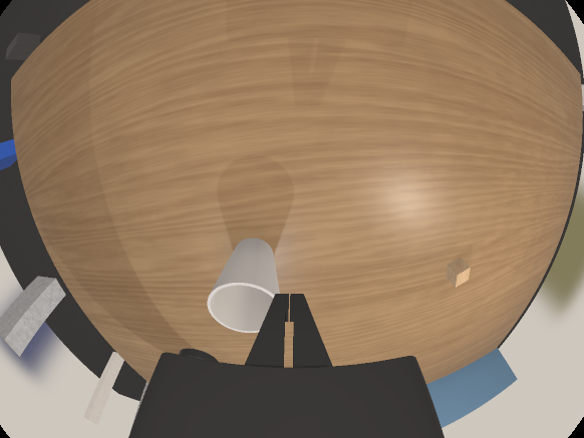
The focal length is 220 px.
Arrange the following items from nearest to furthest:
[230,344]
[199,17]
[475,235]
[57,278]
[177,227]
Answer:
[199,17]
[177,227]
[475,235]
[230,344]
[57,278]

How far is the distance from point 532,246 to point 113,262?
2.920 feet

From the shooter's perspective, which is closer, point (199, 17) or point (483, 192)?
point (199, 17)

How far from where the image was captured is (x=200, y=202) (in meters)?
0.235

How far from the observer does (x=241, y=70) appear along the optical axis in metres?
0.179

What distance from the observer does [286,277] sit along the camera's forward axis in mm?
284

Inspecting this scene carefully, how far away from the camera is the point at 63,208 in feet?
0.723

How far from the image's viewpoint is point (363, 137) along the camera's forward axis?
21.4 centimetres

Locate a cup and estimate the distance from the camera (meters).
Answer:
(245, 300), 0.229 meters

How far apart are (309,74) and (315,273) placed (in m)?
0.236

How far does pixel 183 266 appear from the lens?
0.270 m

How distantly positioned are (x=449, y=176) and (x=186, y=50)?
0.345 metres

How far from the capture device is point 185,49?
162 millimetres

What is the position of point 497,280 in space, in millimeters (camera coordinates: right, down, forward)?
(477, 140, 340)

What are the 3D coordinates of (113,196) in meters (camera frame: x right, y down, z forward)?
(-0.234, -0.030, 0.222)

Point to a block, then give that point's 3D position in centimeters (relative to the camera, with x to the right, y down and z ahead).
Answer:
(458, 272), at (26.3, 8.3, 27.3)

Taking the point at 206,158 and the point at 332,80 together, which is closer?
the point at 332,80

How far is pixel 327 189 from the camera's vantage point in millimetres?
237

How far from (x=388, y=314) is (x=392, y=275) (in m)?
0.094
